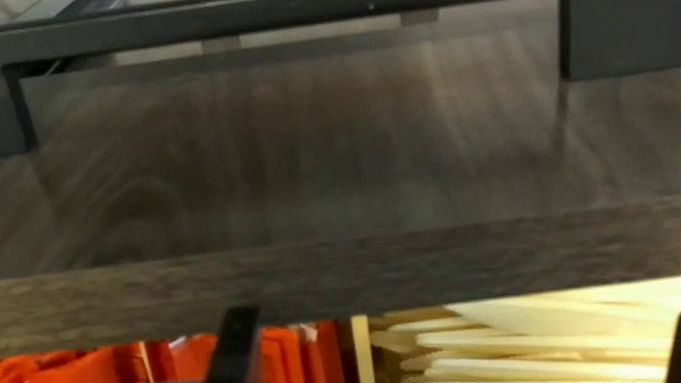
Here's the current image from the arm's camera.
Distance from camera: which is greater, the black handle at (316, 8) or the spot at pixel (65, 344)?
black handle at (316, 8)

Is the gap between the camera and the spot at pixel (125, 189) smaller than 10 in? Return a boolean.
True

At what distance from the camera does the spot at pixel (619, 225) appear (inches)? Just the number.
5.9

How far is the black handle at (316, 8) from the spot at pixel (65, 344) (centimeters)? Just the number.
10.7

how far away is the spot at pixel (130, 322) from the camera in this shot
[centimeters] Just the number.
15.5

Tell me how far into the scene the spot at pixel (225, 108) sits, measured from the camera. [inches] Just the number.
9.1

